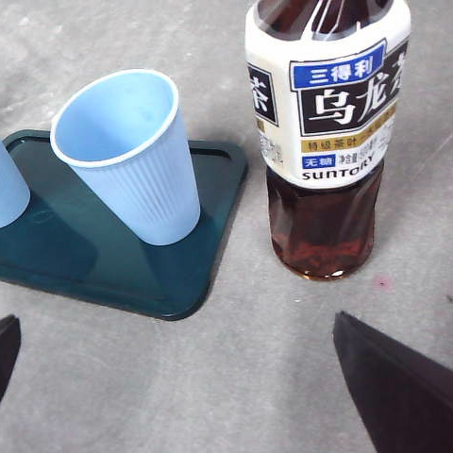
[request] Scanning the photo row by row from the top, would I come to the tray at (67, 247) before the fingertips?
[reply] Yes
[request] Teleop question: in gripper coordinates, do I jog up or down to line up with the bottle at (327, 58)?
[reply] Up
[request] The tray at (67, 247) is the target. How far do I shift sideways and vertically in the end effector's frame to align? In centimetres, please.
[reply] 8.8 centimetres left / 6.9 centimetres down
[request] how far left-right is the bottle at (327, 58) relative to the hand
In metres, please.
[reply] 0.051 metres right
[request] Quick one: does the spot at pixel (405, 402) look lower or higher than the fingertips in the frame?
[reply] Lower
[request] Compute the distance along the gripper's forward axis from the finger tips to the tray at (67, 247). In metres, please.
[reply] 0.210 metres
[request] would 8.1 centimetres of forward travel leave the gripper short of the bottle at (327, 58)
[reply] No
